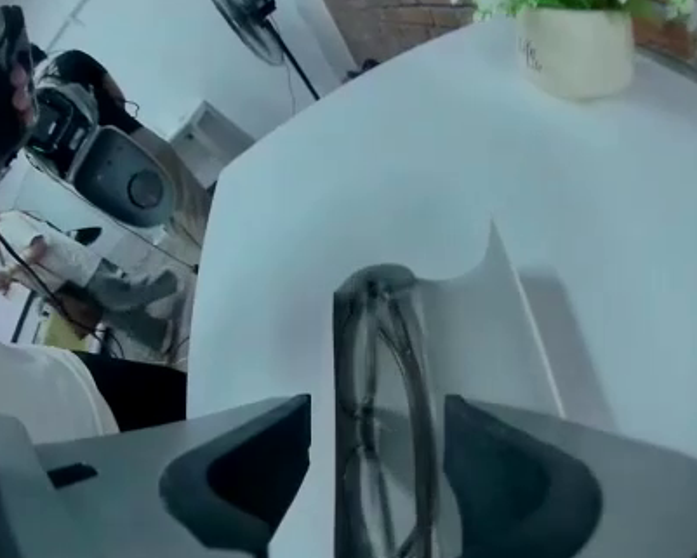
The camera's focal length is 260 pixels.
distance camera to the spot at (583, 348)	10.7 centimetres.
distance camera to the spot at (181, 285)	187.5 centimetres.
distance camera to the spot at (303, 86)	186.1 centimetres.
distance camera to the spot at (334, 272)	22.1 centimetres.
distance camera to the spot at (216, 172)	226.3 centimetres.
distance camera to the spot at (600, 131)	13.7 centimetres.
